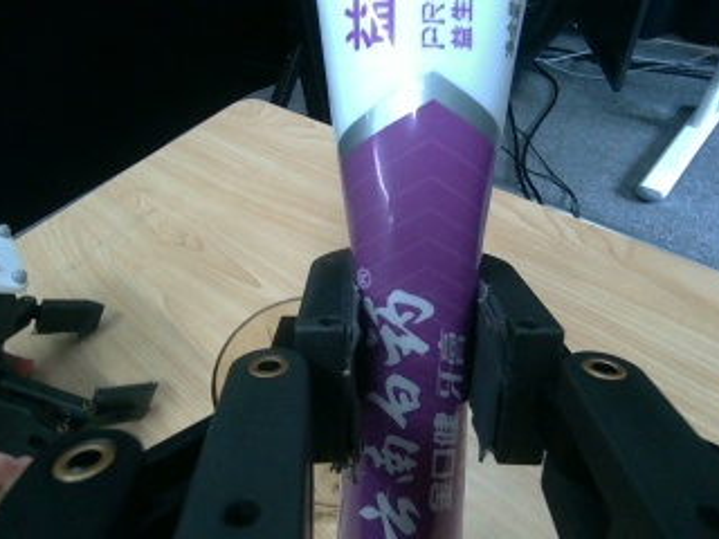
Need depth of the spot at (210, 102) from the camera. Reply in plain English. About 136.1 cm from the camera.
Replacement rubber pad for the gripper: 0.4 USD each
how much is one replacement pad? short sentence One replacement pad costs 0.4 USD.
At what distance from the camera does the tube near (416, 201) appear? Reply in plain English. I'd estimate 8.0 cm.
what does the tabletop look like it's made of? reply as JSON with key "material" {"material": "wood or wood laminate"}
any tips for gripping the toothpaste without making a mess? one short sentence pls Grip it gently, since squeezing too hard could push the paste out.
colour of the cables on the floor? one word Black
